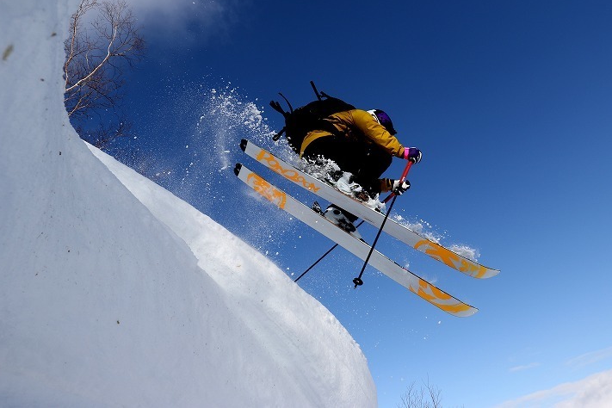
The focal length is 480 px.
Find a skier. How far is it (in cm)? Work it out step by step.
Pixel: (359, 154)
Edges: (341, 111), (376, 196)
Size in pixels = sqrt((376 - 341)**2 + (196 - 111)**2) = 92 px
Physical size ~ 55.5 cm
Depth = focal length * physical size / size in pixels = 480 * 55.5 / 92 = 289.6 cm
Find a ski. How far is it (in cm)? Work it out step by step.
Pixel: (367, 213)
Edges: (240, 144), (493, 275)
Size in pixels = sqrt((493 - 240)**2 + (275 - 144)**2) = 285 px
Physical size ~ 175.0 cm
Depth = focal length * physical size / size in pixels = 480 * 175.0 / 285 = 294.7 cm
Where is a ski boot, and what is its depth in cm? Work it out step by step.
Pixel: (339, 219)
Edges: (314, 202), (363, 239)
Size in pixels = sqrt((363 - 314)**2 + (239 - 202)**2) = 61 px
Physical size ~ 38.2 cm
Depth = focal length * physical size / size in pixels = 480 * 38.2 / 61 = 300.6 cm
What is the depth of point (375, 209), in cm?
294.3
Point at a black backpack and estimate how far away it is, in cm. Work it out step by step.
Pixel: (308, 117)
Edges: (273, 137), (343, 101)
Size in pixels = sqrt((343 - 273)**2 + (137 - 101)**2) = 79 px
Physical size ~ 48.3 cm
Depth = focal length * physical size / size in pixels = 480 * 48.3 / 79 = 293.5 cm
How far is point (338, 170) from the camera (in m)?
2.918
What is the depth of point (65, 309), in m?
1.028
